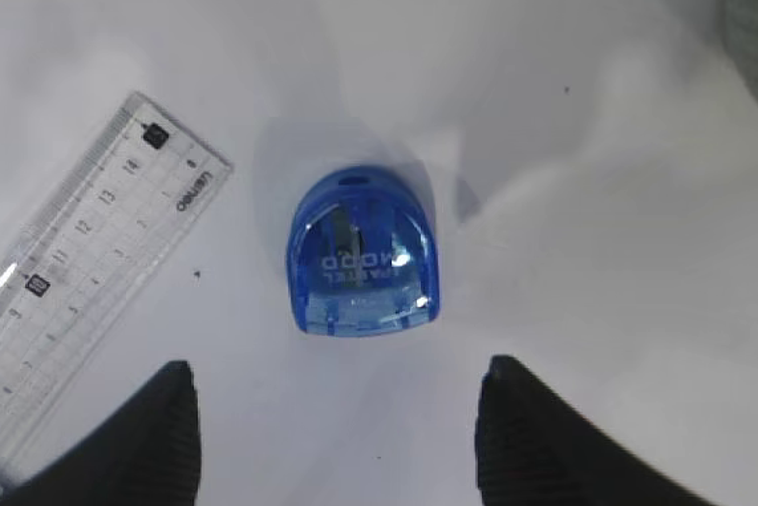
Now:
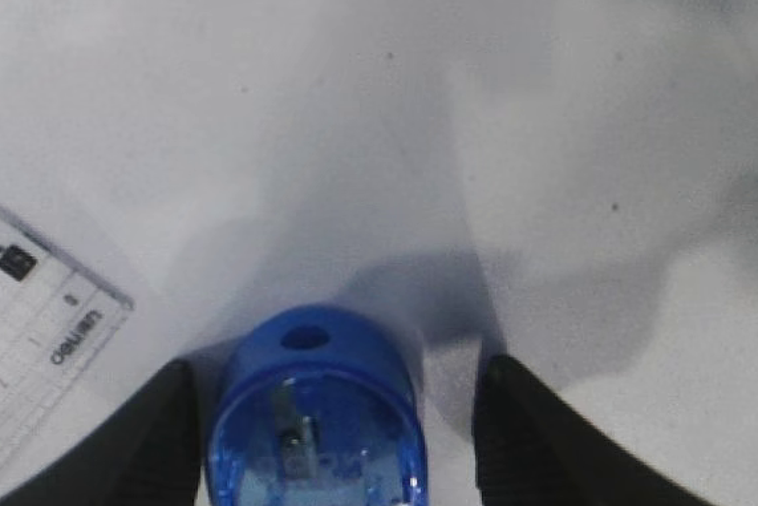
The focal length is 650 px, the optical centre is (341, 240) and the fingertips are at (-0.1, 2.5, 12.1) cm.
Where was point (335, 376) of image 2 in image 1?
[376, 199]
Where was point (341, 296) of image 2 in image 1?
[378, 161]
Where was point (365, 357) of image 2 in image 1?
[396, 193]
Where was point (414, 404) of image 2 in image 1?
[431, 233]
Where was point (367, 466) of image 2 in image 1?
[397, 276]
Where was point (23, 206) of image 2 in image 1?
[162, 94]
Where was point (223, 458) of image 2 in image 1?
[298, 270]
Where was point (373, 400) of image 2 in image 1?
[403, 222]
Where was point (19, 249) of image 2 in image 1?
[158, 126]
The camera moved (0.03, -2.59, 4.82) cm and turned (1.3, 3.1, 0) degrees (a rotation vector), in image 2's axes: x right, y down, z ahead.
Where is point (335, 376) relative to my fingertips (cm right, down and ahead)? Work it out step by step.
Match in image 1: (376, 199)
Lens distortion: small
With the camera's turn undone = (376, 199) rotated by (-1.3, -3.1, 0) degrees = (341, 214)
Disparity in y = 214 − 376 = -162 px
Pixels from centre = 214 − 240 = -26 px
Depth = (focal length × move down − pixels from centre × move ahead) / disparity = (650 × (-2.59) − (-26) × 4.82) / (-162) = (-1683.5 − (-125.32)) / (-162) = -1558.18 / (-162) = 9.6 cm
Right of the camera = (x − centre x) × depth / focal length = (335 − 341) × 9.6 / 650 = -0.1 cm
Down from the camera = (y − centre y) × depth / focal length = (376 − 240) × 9.6 / 650 = 2.0 cm
From the fingertips = (right, down, depth) − fingertips = (-0.1, 2.0, 9.6) − (-0.1, 2.5, 12.1) = (0.0, -0.5, -2.5) cm
If I closed now, would that point be between the fingertips? maybe
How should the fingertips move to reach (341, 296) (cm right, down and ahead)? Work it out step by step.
Match in image 1: (378, 161)
Lens distortion: small
With the camera's turn undone = (378, 161) rotated by (-1.3, -3.1, 0) degrees = (343, 176)
Disparity in y = 176 − 296 = -120 px
Pixels from centre = 176 − 240 = -64 px
Depth = (focal length × move down − pixels from centre × move ahead) / disparity = (650 × (-2.59) − (-64) × 4.82) / (-120) = (-1683.5 − (-308.48)) / (-120) = -1375.02 / (-120) = 11.5 cm
Right of the camera = (x − centre x) × depth / focal length = (341 − 341) × 11.5 / 650 = 0.0 cm
Down from the camera = (y − centre y) × depth / focal length = (296 − 240) × 11.5 / 650 = 1.0 cm
From the fingertips = (right, down, depth) − fingertips = (0.0, 1.0, 11.5) − (-0.1, 2.5, 12.1) = (0.1, -1.5, -0.6) cm
If I closed now, would that point be between the fingertips? maybe
